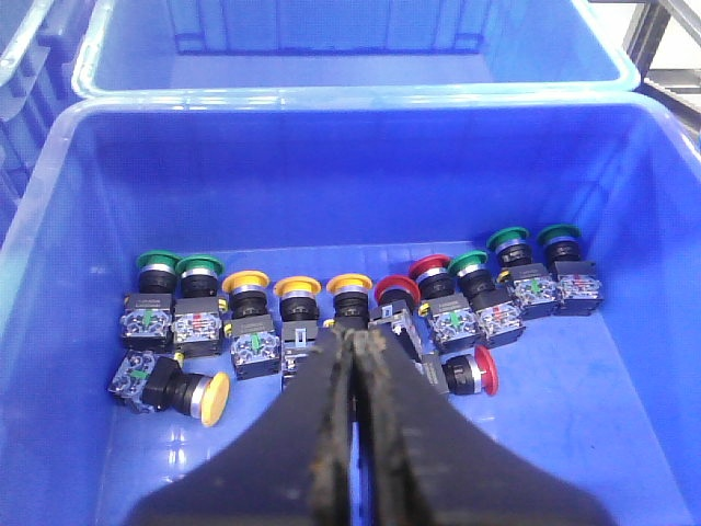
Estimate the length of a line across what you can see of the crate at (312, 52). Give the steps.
Actual size ≈ 42.4 cm
Opposite edges: (81, 52), (623, 52)
Size in pixels = 623 - 81 = 542 px
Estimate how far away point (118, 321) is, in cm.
40.6
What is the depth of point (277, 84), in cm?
64.8
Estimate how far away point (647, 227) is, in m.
0.40
